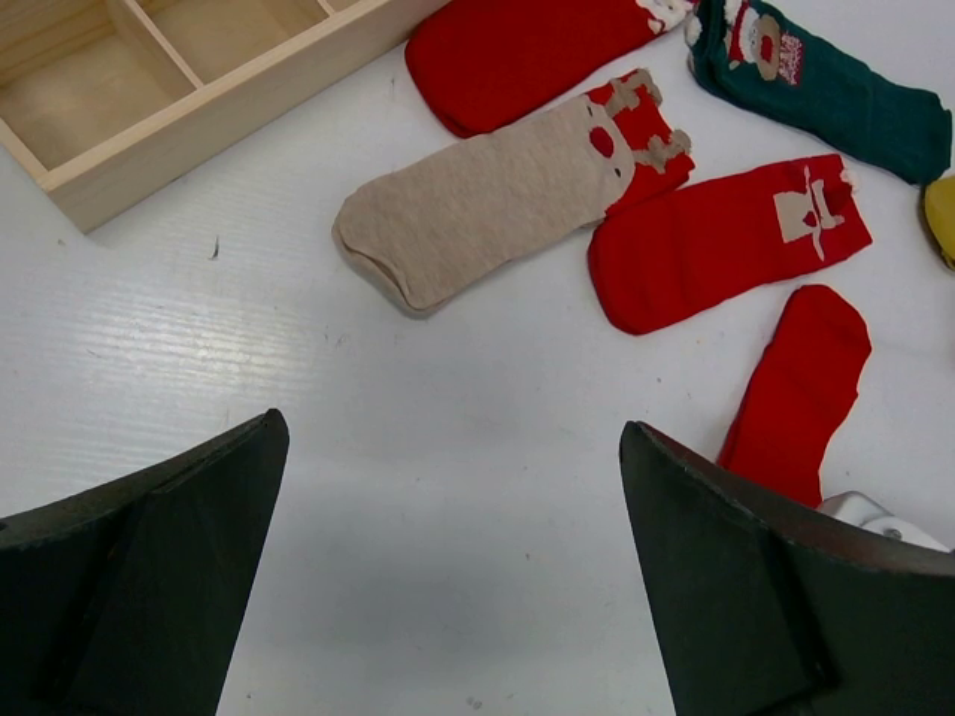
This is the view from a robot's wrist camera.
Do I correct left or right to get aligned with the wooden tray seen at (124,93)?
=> left
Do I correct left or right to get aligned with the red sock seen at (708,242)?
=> right
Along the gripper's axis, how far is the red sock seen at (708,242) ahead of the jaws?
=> 235 millimeters forward.
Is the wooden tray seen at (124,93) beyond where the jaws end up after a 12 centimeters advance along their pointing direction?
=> yes
